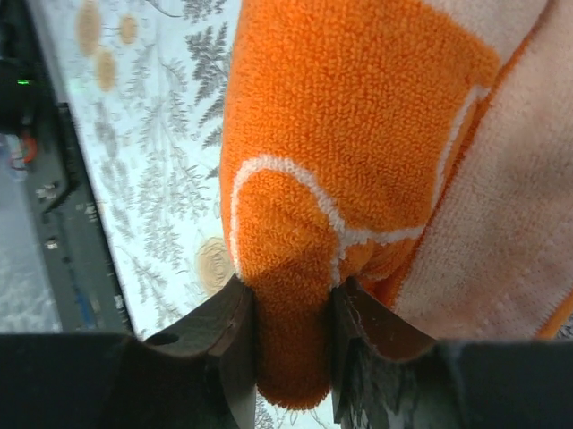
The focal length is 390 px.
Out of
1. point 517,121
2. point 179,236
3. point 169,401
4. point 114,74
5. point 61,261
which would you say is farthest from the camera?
point 61,261

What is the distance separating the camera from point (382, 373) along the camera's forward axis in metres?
0.046

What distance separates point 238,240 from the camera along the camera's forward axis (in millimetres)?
107

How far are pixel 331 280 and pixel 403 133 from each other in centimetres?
4.3

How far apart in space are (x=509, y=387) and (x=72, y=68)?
13.95 inches

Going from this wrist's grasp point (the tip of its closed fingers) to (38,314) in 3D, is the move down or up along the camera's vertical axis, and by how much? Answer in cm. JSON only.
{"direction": "down", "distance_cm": 8.5}

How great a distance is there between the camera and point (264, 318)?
0.109 metres

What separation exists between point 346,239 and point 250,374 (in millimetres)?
42

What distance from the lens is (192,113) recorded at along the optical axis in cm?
22.5

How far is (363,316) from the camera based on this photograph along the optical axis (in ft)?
0.285

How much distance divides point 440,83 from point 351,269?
0.054m

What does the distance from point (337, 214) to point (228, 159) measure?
0.034 metres

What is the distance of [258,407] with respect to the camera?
222 mm

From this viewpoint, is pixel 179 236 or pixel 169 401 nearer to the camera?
pixel 169 401

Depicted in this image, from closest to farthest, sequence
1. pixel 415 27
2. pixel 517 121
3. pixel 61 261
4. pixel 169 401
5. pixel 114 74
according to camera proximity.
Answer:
pixel 169 401, pixel 415 27, pixel 517 121, pixel 114 74, pixel 61 261

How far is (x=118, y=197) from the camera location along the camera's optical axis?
28.6cm

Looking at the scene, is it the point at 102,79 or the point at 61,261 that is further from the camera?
the point at 61,261

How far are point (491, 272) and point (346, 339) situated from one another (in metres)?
0.074

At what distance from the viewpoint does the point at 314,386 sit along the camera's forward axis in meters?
0.115

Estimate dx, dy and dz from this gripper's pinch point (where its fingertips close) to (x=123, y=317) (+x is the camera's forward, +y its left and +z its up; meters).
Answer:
(0.154, 0.130, -0.061)

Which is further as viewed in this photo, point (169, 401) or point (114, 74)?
point (114, 74)

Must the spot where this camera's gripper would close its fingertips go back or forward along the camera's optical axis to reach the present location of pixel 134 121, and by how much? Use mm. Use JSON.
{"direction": "forward", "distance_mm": 113}

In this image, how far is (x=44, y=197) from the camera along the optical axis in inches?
13.86

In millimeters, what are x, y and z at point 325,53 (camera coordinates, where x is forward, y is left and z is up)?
(88, -9, 37)

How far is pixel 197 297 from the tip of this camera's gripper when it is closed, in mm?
116

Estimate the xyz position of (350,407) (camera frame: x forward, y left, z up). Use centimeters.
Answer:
(7.3, -1.2, -3.7)

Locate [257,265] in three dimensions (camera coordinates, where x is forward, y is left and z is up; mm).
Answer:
(105, 8, -14)
